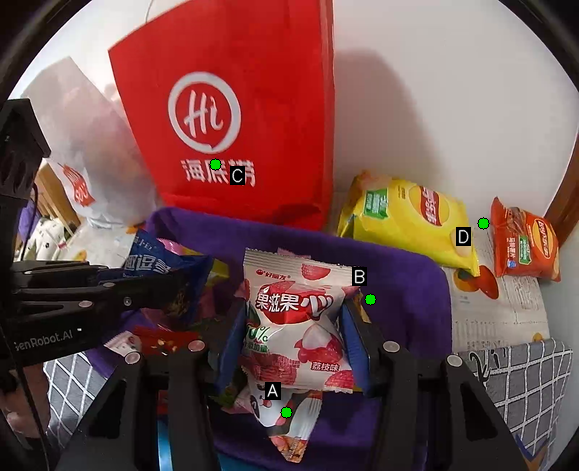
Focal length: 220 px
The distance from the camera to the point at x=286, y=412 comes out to 100 millimeters.
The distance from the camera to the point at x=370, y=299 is 202 millimeters.
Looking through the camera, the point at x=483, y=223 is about 278 millimeters away.
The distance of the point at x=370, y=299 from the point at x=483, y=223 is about 278 millimeters.
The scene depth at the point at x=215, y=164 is 207 millimeters.
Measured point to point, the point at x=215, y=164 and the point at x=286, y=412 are 220 millimeters apart.
